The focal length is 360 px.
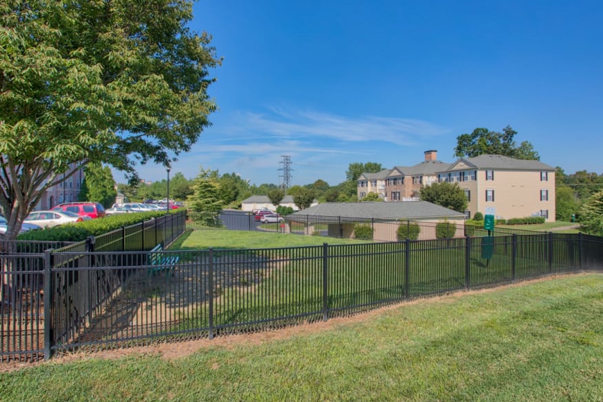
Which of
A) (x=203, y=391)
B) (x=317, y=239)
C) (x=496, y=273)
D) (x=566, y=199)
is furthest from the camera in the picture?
(x=566, y=199)

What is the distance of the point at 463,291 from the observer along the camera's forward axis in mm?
8233

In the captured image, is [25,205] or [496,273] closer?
[25,205]

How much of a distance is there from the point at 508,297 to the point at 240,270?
5.77 m

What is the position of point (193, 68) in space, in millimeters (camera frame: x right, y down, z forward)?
(-2597, -3180, 8468)

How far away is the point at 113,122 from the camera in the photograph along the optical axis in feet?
21.1

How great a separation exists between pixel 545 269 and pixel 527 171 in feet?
147

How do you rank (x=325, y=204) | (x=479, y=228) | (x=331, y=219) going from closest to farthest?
1. (x=479, y=228)
2. (x=331, y=219)
3. (x=325, y=204)

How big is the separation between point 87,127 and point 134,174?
3.75m

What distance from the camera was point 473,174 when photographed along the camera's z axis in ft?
154

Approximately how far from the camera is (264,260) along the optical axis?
5.56 metres

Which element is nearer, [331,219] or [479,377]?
[479,377]

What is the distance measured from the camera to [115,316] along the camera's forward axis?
252 inches

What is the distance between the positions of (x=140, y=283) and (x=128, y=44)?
5.14 m

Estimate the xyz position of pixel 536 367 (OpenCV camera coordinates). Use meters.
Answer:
(2.86, 2.03, 4.39)

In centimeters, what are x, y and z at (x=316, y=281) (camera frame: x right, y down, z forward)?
(26, 140, 627)

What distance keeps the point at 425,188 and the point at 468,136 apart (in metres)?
40.8

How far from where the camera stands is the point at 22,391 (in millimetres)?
3800

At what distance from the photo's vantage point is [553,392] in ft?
12.6

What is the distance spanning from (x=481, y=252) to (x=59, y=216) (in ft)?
69.6

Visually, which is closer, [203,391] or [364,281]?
[203,391]

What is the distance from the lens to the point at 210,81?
8.99 metres

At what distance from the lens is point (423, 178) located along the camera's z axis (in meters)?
56.4
